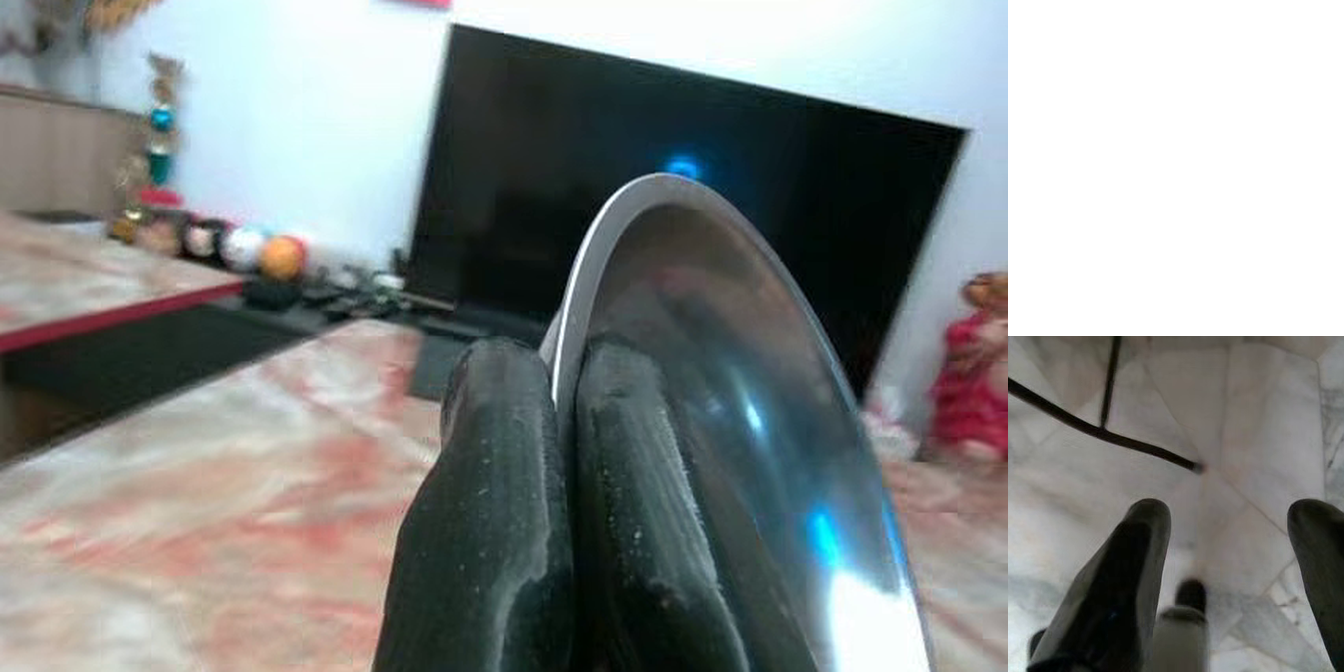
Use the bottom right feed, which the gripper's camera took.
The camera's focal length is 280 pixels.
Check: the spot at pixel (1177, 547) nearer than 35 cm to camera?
no
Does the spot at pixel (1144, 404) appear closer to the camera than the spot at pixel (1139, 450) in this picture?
no
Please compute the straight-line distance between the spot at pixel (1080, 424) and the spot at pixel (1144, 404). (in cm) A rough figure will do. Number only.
23
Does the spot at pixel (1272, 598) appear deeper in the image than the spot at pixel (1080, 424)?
yes
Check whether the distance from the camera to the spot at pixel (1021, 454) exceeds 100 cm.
no
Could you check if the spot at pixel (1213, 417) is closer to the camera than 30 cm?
no
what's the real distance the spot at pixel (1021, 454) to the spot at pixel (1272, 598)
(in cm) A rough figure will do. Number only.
69
